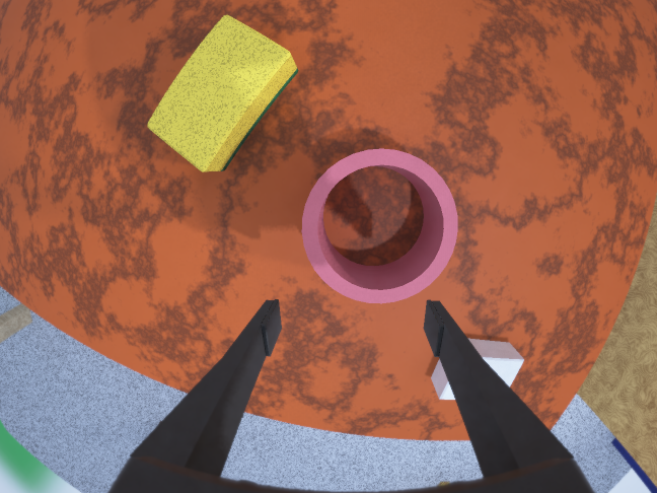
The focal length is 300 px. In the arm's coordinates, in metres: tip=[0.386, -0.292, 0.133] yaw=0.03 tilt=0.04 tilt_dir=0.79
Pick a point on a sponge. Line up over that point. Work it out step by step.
Sponge: at (222, 94)
Going straight down, the gripper lands at: (350, 283)
Offset right in the image ≈ -0.081 m
Offset up in the image ≈ 0.120 m
Image right, in the arm's axes = (cos(yaw), sin(yaw)) = (cos(0.03), sin(0.03)) = (1.000, 0.030)
Image up, in the arm's axes = (-sin(yaw), cos(yaw)) = (-0.030, 1.000)
Move = offset right · image right + offset up · image up = -0.081 · (1.000, 0.030) + 0.120 · (-0.030, 1.000) = (-0.085, 0.118) m
Goal = tip + move = (0.386, -0.292) + (-0.085, 0.118) = (0.301, -0.174) m
Distance to move = √((-0.085)² + 0.118²) = 0.145 m
Already lined up (within 0.02 m)? 0.145 ≥ 0.02, so no
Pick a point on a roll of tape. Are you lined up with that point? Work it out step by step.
Roll of tape: at (407, 267)
Going straight down, the gripper lands at: (350, 283)
Offset right in the image ≈ 0.040 m
Offset up in the image ≈ 0.002 m
Image right, in the arm's axes = (cos(yaw), sin(yaw)) = (cos(0.03), sin(0.03)) = (1.000, 0.030)
Image up, in the arm's axes = (-sin(yaw), cos(yaw)) = (-0.030, 1.000)
Move = offset right · image right + offset up · image up = 0.040 · (1.000, 0.030) + 0.002 · (-0.030, 1.000) = (0.040, 0.003) m
Goal = tip + move = (0.386, -0.292) + (0.040, 0.003) = (0.426, -0.289) m
Distance to move = √(0.040² + 0.003²) = 0.040 m
Lined up (within 0.02 m)? 0.040 ≥ 0.02, so no
